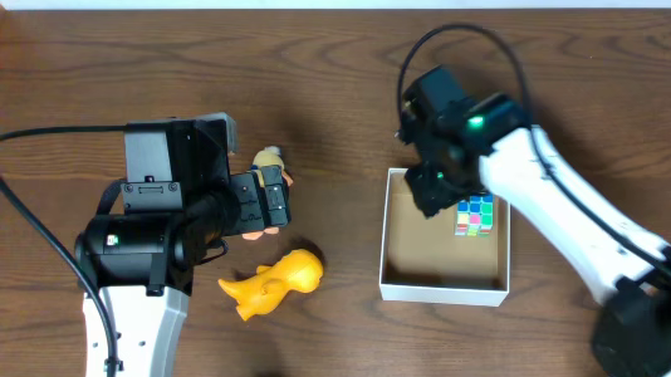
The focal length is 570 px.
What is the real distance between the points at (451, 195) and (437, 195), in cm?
1.7
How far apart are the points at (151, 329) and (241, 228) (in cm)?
20.9
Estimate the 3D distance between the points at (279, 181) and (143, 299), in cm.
23.4
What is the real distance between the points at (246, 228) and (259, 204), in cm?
3.1
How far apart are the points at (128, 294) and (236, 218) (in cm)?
19.6
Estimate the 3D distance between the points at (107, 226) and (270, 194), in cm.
20.4
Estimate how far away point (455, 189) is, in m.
0.700
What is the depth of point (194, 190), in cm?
55.9
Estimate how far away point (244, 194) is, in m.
0.607
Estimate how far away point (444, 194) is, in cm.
72.7
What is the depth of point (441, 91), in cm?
62.4
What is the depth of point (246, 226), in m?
0.615
